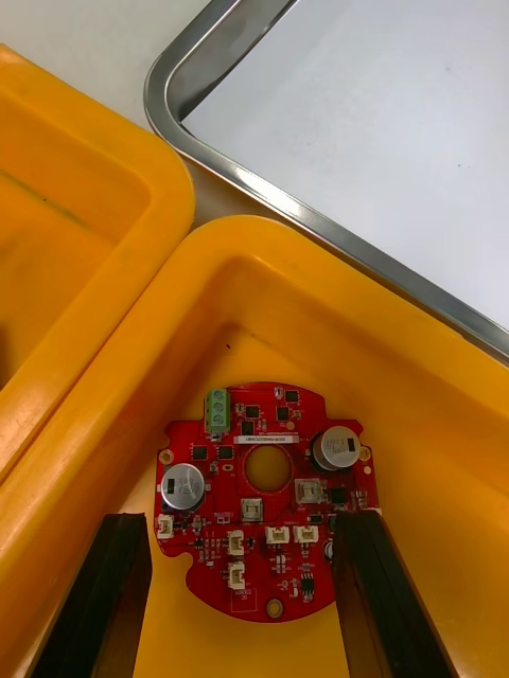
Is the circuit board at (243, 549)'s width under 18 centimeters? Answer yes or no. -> yes
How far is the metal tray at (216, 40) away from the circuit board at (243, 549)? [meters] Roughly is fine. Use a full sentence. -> Measured point to point, the metal tray at (216, 40) and the circuit board at (243, 549) are 0.23 meters apart.
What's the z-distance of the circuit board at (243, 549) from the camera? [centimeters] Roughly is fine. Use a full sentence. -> From the viewpoint of this photo, the circuit board at (243, 549) is 16 centimeters away.
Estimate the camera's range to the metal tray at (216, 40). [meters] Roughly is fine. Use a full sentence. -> The metal tray at (216, 40) lies at roughly 0.21 meters from the camera.
